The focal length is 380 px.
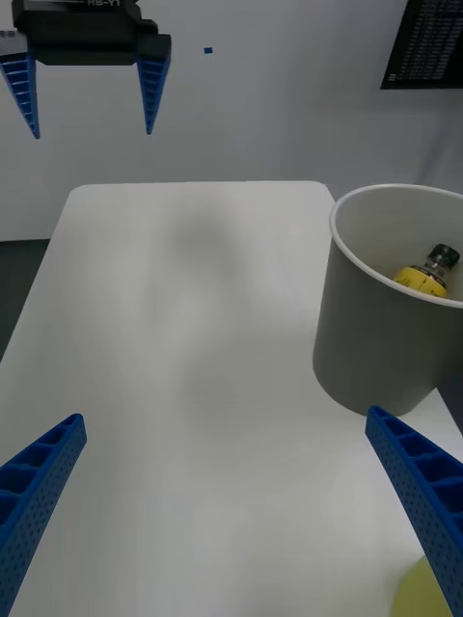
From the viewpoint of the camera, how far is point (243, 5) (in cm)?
132.1

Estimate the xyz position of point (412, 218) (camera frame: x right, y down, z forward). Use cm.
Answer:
(22.9, -11.6, 46.6)

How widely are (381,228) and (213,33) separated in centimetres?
130.1

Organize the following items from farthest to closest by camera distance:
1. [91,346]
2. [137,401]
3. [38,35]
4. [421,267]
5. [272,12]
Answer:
[272,12] > [91,346] > [137,401] > [421,267] > [38,35]

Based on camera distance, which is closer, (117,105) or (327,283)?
(327,283)

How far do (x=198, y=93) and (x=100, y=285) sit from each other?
1205 millimetres

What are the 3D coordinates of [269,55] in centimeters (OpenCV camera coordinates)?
(16.1, -98.5, 144.0)

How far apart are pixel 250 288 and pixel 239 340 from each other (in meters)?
0.12

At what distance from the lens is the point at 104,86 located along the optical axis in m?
1.45

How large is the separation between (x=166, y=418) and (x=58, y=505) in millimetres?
147

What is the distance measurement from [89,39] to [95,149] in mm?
1377

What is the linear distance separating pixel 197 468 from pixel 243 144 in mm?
1549

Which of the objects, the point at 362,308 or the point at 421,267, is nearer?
the point at 362,308

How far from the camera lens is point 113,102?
1492 millimetres

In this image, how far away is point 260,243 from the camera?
2.452 ft

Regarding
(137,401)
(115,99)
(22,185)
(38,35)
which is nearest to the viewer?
(38,35)

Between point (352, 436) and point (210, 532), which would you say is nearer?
point (210, 532)

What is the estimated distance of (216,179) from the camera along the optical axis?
1782 mm

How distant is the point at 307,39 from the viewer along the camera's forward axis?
55.68 inches

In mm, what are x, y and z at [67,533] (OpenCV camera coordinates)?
(-162, 224, 378)

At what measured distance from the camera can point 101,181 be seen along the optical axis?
1721mm

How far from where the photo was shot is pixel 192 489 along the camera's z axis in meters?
0.42

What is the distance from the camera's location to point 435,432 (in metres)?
0.48
